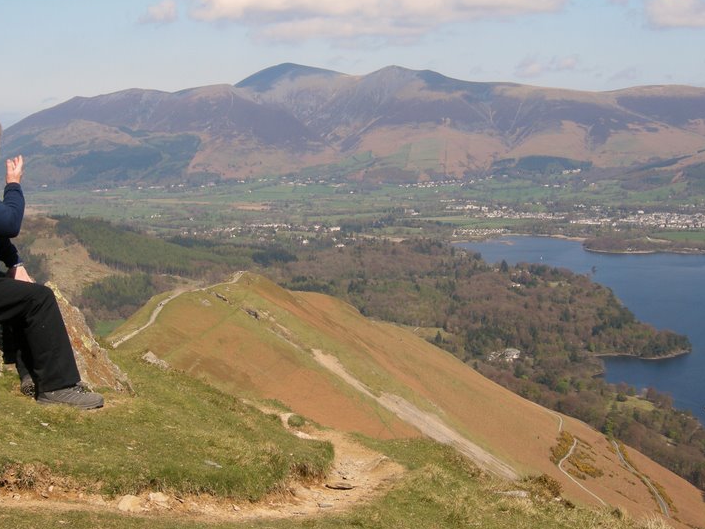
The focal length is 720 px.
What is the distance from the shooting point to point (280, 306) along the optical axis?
1891 inches

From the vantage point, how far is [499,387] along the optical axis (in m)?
58.5

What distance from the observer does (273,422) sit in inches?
829

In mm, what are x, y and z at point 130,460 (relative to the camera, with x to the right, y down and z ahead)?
(-3668, 3255, 12042)

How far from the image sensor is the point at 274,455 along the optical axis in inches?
582

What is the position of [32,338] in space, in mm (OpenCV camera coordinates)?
(-5289, 1235, 12158)

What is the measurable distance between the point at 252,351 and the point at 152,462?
25.9 m

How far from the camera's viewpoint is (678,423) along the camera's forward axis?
77259 mm

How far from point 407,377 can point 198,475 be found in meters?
36.6

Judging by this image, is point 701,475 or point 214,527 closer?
point 214,527

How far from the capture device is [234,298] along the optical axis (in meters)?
46.5

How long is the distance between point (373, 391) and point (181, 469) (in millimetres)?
29037

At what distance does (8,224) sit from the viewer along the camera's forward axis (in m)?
11.0

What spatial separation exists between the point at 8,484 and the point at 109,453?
184cm

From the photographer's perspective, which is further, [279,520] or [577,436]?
[577,436]

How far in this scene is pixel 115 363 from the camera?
18310 mm

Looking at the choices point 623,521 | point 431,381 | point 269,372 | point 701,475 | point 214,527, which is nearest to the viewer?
point 214,527

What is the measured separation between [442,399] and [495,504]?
32.1 metres

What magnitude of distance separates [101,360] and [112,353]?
453 centimetres

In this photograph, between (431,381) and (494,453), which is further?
(431,381)

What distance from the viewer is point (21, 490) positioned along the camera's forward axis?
1064 cm

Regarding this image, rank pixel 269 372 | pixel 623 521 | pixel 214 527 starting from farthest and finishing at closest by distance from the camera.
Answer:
pixel 269 372 > pixel 623 521 > pixel 214 527

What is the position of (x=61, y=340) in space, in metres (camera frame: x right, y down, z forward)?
(-4.94, 1.30, 12.45)
